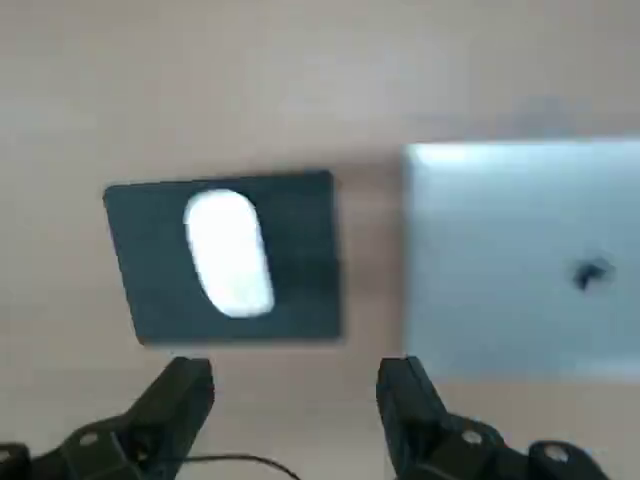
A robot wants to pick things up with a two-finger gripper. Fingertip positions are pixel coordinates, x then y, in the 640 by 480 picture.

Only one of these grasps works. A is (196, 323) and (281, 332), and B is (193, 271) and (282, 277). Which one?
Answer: B

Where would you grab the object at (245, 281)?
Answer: [[191, 259], [276, 248]]

